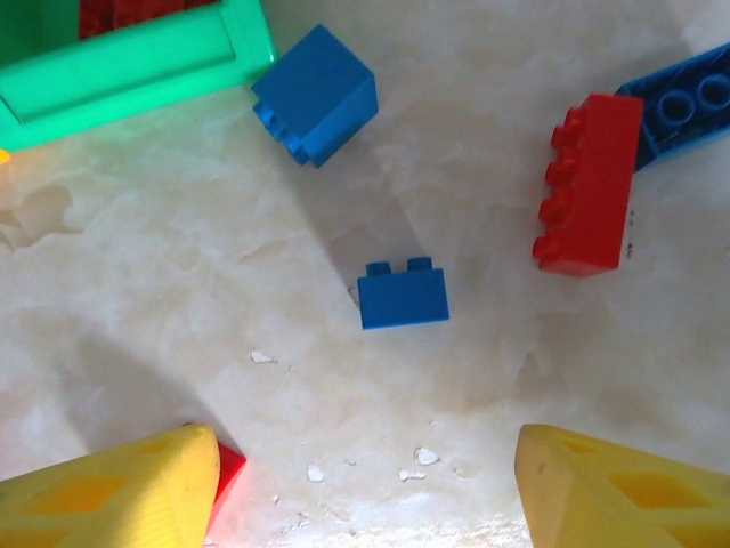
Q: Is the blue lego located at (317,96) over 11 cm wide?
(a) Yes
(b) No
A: (b) No
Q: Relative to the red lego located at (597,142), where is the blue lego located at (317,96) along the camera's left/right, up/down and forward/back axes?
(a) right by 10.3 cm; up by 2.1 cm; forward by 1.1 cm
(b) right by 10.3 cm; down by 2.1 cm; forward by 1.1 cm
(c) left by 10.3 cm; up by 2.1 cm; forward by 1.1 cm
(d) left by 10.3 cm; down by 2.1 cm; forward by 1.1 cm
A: (c) left by 10.3 cm; up by 2.1 cm; forward by 1.1 cm
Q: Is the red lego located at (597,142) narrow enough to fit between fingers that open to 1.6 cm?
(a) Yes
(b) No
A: (b) No
